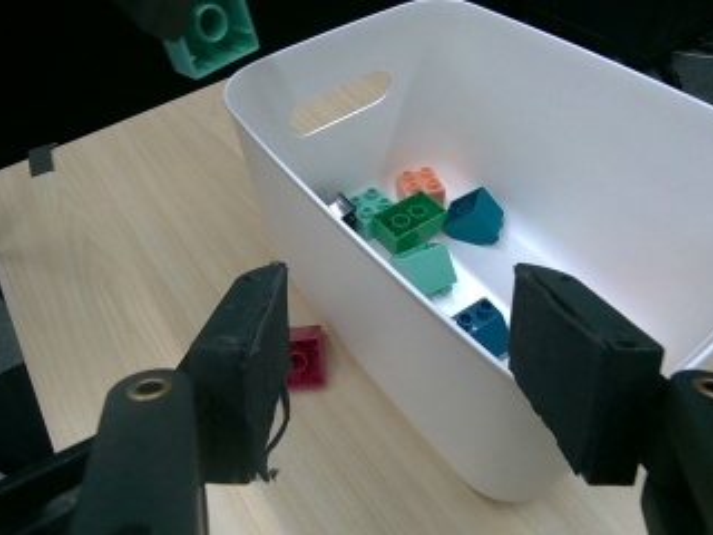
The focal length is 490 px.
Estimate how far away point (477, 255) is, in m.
0.363
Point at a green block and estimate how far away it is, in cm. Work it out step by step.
Pixel: (408, 221)
Edge pixels: (380, 237), (440, 207)
Size in pixels = √((440 − 380)² + (237 − 207)²) = 67 px
Actual size ≈ 5.1 cm
Depth = focal length × actual size / size in pixels = 490 × 5.1 / 67 = 37.3 cm
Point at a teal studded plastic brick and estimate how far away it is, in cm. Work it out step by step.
Pixel: (422, 264)
Edge pixels: (416, 248), (435, 294)
Size in pixels = √((435 − 416)² + (294 − 248)²) = 50 px
Actual size ≈ 3.3 cm
Depth = focal length × actual size / size in pixels = 490 × 3.3 / 50 = 32.3 cm
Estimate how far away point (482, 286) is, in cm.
34.5
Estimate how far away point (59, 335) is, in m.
0.345
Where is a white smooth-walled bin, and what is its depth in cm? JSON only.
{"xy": [662, 201], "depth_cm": 26.8}
